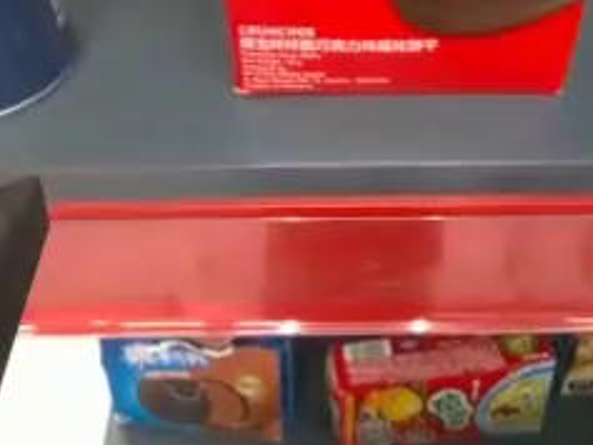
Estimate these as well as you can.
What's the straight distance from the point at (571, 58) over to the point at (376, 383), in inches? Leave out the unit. 14
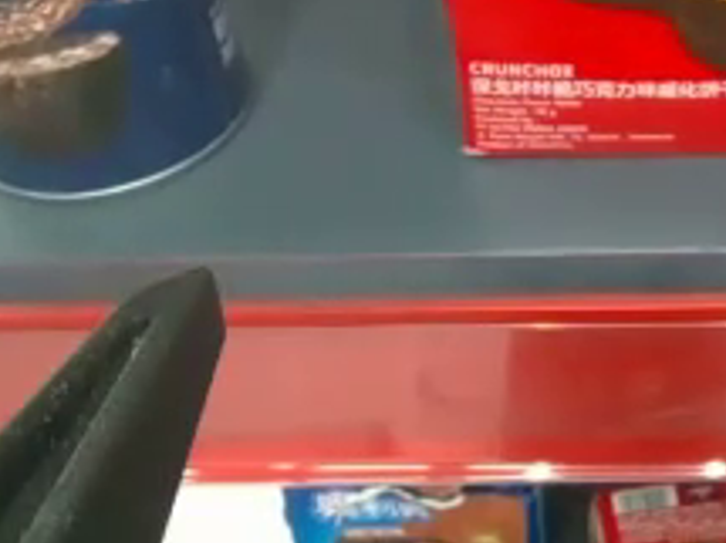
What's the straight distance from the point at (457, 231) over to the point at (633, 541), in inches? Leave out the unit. 14
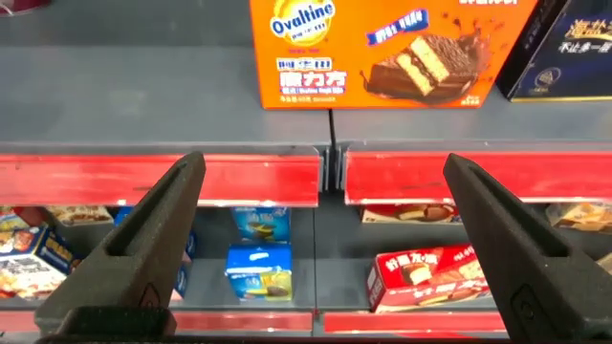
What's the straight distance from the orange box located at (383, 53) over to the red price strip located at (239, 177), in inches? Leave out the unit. 5
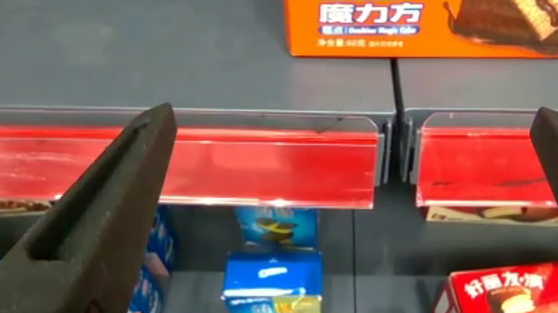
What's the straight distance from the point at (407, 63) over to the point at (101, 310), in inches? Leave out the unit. 7
